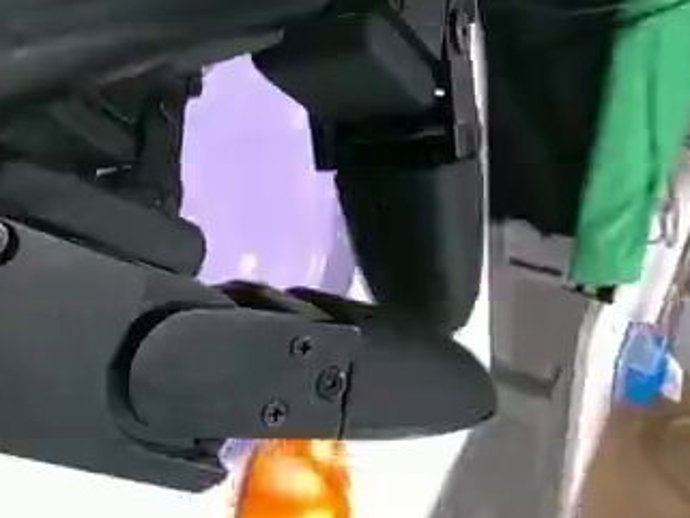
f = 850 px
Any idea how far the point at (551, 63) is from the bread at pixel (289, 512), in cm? 53.5 centimeters
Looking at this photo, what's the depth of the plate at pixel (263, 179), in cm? 41.0 centimeters
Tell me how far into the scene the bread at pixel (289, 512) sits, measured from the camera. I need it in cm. 45.7 centimeters
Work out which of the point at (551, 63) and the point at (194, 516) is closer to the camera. The point at (194, 516)
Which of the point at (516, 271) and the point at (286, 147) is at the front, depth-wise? The point at (286, 147)
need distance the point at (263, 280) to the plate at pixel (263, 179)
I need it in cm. 5.4 centimeters
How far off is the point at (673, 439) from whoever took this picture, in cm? 127.8 centimeters
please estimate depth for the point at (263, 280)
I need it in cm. 43.2 centimeters
